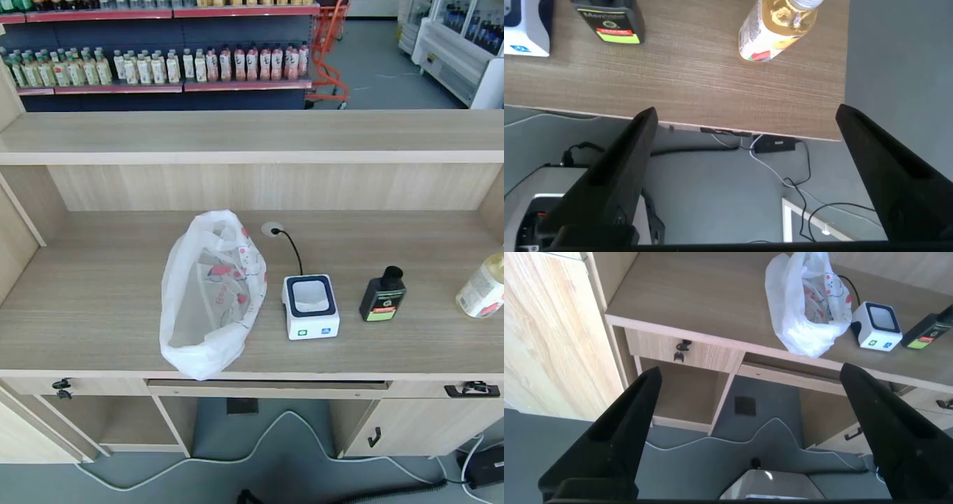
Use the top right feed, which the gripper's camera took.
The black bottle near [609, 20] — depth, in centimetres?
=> 27.3
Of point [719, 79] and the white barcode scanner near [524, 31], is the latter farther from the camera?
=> no
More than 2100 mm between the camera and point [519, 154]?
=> no
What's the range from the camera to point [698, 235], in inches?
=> 40.1
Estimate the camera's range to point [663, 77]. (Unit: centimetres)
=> 35.6
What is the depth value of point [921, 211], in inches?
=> 2.7
